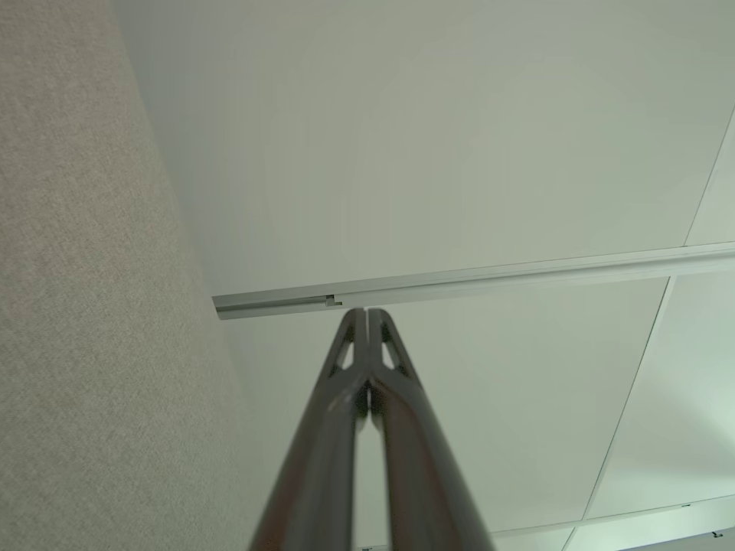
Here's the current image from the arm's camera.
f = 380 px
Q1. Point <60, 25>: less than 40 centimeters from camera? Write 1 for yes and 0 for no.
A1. 1

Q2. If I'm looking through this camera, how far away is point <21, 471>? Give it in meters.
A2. 0.158 meters

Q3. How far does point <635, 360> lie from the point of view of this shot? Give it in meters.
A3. 0.826 meters

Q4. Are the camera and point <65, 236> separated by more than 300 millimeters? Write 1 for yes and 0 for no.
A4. 0

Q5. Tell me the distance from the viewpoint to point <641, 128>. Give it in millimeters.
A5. 606 millimeters

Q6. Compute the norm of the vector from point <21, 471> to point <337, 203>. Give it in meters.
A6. 0.574 meters

